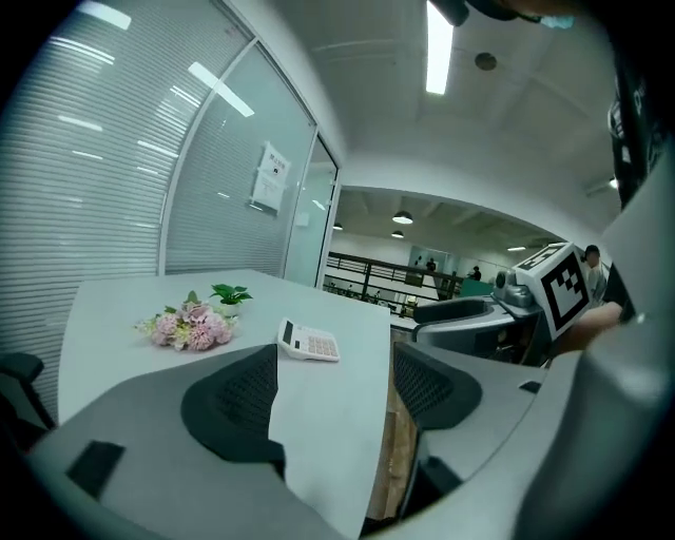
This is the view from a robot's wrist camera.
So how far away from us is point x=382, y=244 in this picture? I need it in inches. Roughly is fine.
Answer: Somewhere near 166 in.
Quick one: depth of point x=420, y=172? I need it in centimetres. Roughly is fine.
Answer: Point x=420, y=172 sits about 220 cm away.
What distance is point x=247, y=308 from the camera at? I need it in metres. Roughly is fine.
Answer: 0.51 m.
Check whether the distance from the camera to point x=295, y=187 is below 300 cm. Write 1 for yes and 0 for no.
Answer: 1
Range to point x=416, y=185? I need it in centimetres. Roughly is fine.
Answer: 223 cm.
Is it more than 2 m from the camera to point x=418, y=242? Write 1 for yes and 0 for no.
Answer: 1
